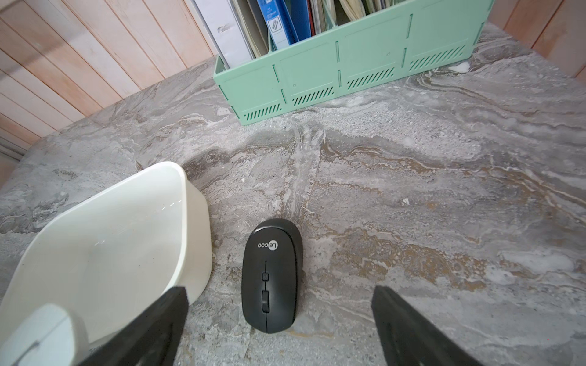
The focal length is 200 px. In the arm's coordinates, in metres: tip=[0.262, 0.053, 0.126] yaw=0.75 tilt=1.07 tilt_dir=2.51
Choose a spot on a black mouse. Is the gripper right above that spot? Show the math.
Black mouse: at (269, 276)
Going straight down, the gripper lands at: (325, 310)
Error right in the picture: about -0.044 m
Error up in the picture: about 0.025 m
Picture right, in the arm's axes = (cos(yaw), sin(yaw)) = (cos(0.75), sin(0.75)) = (0.732, 0.682)
Picture up, in the arm's axes = (-sin(yaw), cos(yaw)) = (-0.682, 0.732)
Move = error right * picture right + error up * picture up = -0.044 * (0.732, 0.682) + 0.025 * (-0.682, 0.732) = (-0.049, -0.012) m
New position = tip + move = (0.262, 0.053) + (-0.049, -0.012) = (0.213, 0.041) m
Distance to move = sqrt((-0.049)^2 + (-0.012)^2) = 0.050 m
Lined up (within 0.02 m)? 0.050 >= 0.02, so no
